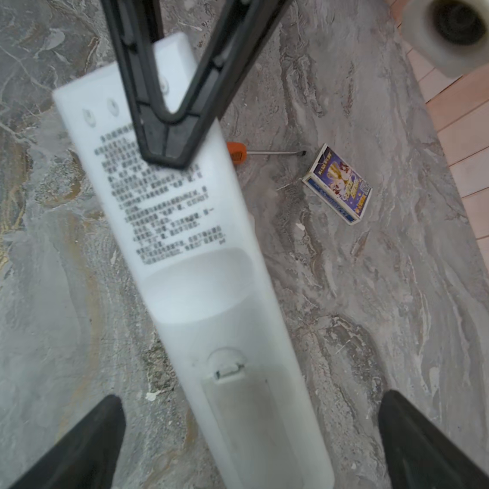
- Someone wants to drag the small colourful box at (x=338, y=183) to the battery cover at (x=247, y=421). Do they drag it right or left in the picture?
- Left
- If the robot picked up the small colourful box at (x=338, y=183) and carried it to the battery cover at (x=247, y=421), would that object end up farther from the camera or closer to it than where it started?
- Closer
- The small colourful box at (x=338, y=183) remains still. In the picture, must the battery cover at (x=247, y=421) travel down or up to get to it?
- Up
